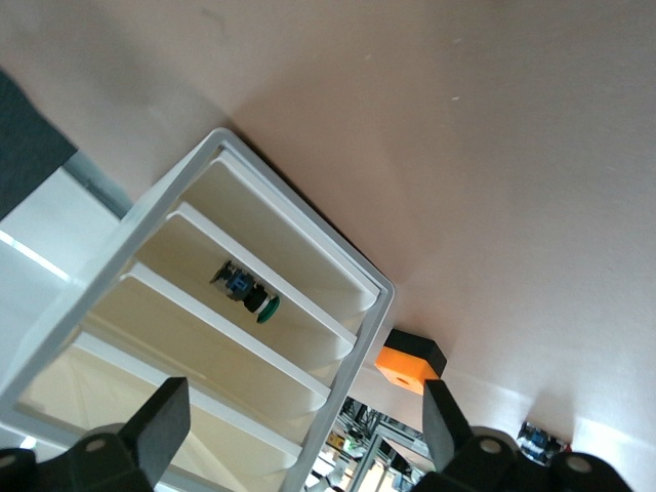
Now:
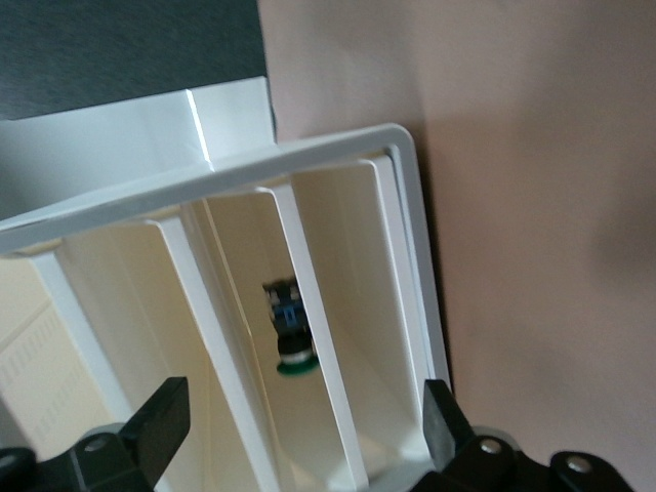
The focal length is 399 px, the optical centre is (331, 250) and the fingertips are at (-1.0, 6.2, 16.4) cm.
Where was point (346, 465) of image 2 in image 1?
[341, 341]
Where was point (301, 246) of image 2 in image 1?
[217, 230]
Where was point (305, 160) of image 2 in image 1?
[180, 185]
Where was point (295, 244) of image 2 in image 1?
[212, 232]
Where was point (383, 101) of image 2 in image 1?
[197, 121]
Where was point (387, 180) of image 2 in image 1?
[235, 163]
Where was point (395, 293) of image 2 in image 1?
[294, 228]
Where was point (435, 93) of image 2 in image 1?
[222, 99]
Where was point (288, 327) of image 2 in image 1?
[244, 291]
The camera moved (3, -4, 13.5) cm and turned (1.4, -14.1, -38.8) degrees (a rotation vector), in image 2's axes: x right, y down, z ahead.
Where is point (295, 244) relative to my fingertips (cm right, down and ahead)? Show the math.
Match in image 1: (212, 232)
Lens distortion: small
With the camera's turn undone = (212, 232) rotated by (-1.4, 14.1, 38.8) degrees = (339, 205)
Parallax in x = 339 − 295 = 44 px
Pixels from centre = 339 − 331 = 8 px
Depth = (focal length × move right − pixels from centre × move ahead) / parallax = (399 × 3 − 8 × 13.5) / 44 = (1197 − 108) / 44 = 1089 / 44 = 24.8 cm
Right of the camera = (x − centre x) × depth / focal length = (295 − 331) × 24.8 / 399 = -2.2 cm
Down from the camera = (y − centre y) × depth / focal length = (244 − 250) × 24.8 / 399 = -0.4 cm
From the fingertips = (right, down, depth) − fingertips = (-2.2, -0.4, 24.8) − (-1.0, 6.2, 16.4) = (-1.2, -6.6, 8.4) cm
Between the fingers? no
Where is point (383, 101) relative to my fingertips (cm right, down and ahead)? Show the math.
Match in image 1: (197, 121)
Lens distortion: small
With the camera's turn undone = (197, 121) rotated by (-1.4, 14.1, 38.8) degrees = (395, 112)
Parallax in x = 395 − 383 = 12 px
Pixels from centre = 395 − 331 = 64 px
Depth = (focal length × move right − pixels from centre × move ahead) / parallax = (399 × 3 − 64 × 13.5) / 12 = (1197 − 864) / 12 = 333 / 12 = 27.8 cm
Right of the camera = (x − centre x) × depth / focal length = (383 − 331) × 27.8 / 399 = 3.6 cm
Down from the camera = (y − centre y) × depth / focal length = (101 − 250) × 27.8 / 399 = -10.4 cm
From the fingertips = (right, down, depth) − fingertips = (3.6, -10.4, 27.8) − (-1.0, 6.2, 16.4) = (4.6, -16.6, 11.4) cm
Between the fingers? no
